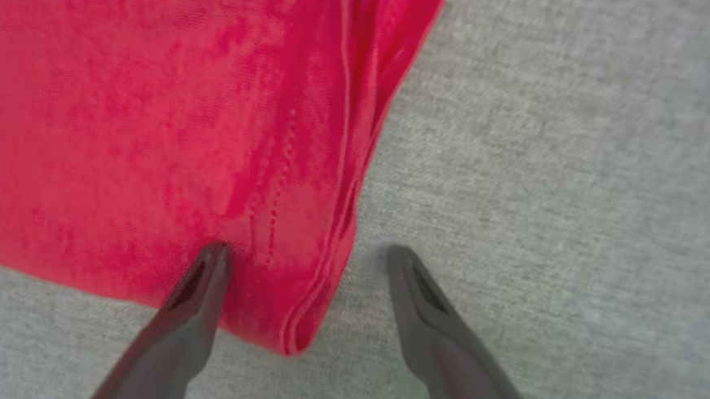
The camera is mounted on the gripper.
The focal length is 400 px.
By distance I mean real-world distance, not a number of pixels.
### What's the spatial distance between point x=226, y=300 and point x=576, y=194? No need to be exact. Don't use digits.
eight centimetres

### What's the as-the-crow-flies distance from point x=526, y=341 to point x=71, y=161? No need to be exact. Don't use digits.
twelve centimetres

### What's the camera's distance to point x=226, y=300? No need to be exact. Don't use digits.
ten centimetres

